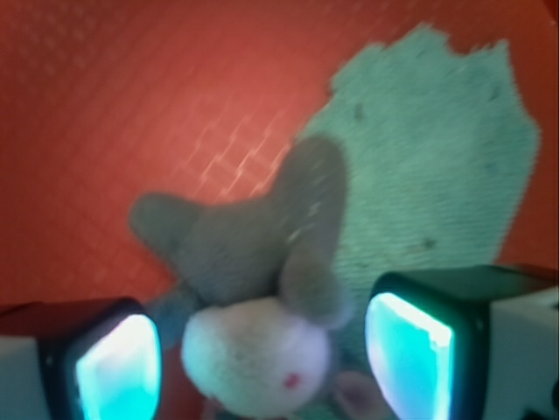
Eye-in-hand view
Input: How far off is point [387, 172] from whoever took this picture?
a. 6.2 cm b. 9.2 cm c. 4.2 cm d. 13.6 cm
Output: b
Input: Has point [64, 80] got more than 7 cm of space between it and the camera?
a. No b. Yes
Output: b
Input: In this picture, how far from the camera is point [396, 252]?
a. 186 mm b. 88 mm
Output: b
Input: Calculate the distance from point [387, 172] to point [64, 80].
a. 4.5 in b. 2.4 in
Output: a
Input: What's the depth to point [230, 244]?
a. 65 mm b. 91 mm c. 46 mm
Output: a
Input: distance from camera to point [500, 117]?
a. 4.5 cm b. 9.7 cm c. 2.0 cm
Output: b
